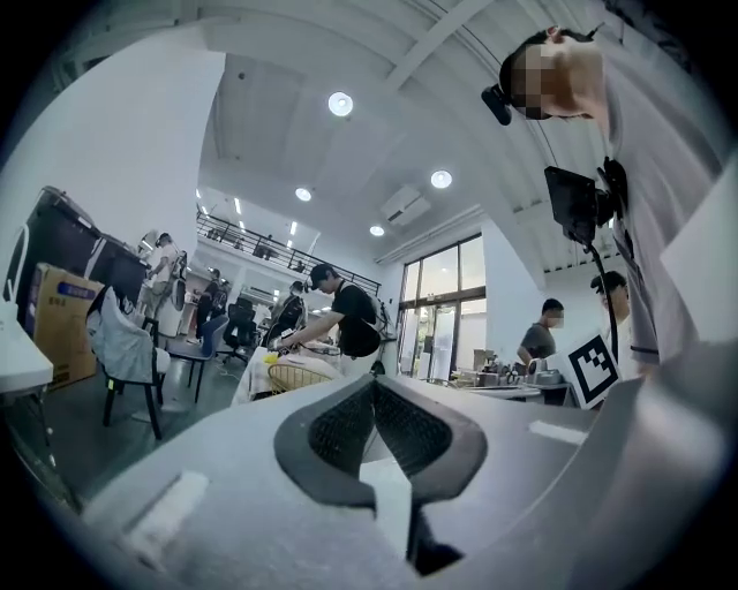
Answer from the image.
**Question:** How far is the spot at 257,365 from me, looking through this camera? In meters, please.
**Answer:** 0.9

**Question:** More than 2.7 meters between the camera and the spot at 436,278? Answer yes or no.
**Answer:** yes

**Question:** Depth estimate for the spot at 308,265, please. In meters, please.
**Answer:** 6.3

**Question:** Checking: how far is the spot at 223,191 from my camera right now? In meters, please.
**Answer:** 5.0

